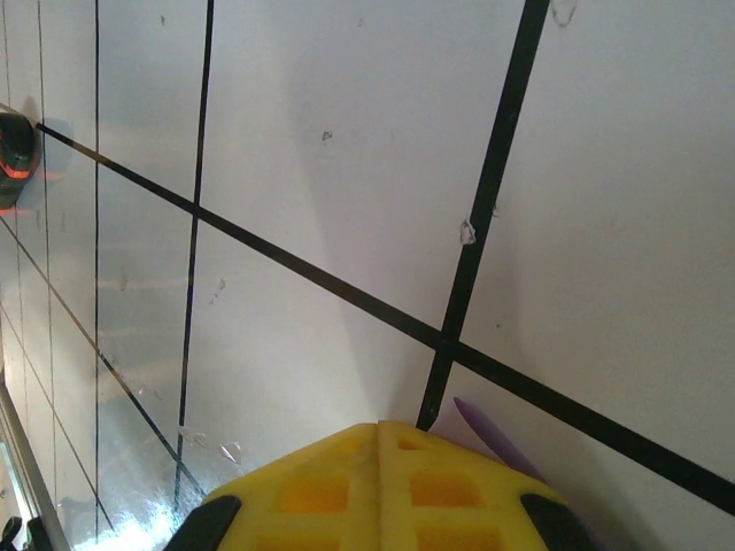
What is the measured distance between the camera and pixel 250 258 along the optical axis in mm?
126

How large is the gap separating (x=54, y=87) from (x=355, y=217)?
24.6cm

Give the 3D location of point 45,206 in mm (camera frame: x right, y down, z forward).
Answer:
(-207, -48, 289)

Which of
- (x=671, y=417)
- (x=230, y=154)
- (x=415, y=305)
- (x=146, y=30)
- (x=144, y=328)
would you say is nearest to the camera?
(x=671, y=417)

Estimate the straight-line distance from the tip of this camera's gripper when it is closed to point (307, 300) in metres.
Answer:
0.038

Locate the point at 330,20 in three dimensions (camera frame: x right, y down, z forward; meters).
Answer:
(-0.008, -0.055, 0.096)

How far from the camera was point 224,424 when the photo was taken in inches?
5.77

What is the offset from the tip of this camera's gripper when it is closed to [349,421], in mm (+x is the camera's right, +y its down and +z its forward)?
(-6, -2, 11)

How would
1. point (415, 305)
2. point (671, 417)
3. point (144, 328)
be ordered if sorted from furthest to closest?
point (144, 328), point (415, 305), point (671, 417)

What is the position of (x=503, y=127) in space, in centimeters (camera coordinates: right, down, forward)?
(2.2, -2.4, 7.2)

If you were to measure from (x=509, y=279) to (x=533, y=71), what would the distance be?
32 millimetres

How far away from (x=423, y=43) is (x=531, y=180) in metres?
0.033

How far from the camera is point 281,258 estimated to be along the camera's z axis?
0.381 feet

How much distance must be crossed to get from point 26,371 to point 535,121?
477 millimetres

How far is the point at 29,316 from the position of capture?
1.193 feet

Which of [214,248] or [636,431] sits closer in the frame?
[636,431]

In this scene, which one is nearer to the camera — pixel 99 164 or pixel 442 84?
pixel 442 84

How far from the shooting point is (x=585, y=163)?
6.4cm

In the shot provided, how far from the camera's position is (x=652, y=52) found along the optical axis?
0.057 metres

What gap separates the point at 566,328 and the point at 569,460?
0.021m

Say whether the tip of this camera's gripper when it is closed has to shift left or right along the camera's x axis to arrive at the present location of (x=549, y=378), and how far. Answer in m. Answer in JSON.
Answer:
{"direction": "right", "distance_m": 0.026}

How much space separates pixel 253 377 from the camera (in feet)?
0.431

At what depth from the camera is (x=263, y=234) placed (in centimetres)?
12.1

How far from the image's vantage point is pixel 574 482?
69 mm

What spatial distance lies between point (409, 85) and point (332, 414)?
7.4 cm

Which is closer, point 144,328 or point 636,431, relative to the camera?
point 636,431

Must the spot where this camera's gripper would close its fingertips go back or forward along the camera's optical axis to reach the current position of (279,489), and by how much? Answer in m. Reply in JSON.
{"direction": "back", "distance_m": 0.025}
